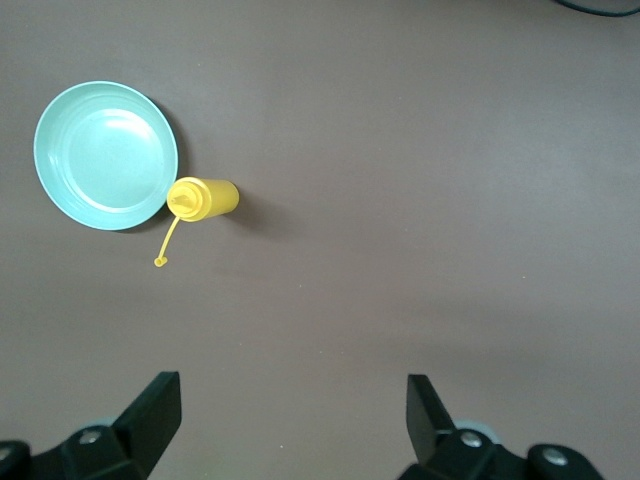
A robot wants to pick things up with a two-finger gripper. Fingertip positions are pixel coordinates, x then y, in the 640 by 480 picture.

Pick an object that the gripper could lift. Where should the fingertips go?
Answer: [[157, 186], [229, 219]]

